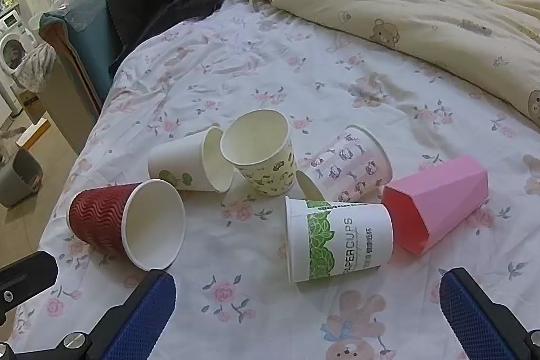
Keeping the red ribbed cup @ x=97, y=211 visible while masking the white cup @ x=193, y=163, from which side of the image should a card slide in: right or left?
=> Right
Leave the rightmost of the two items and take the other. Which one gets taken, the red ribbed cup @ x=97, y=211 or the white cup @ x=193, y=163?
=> The red ribbed cup
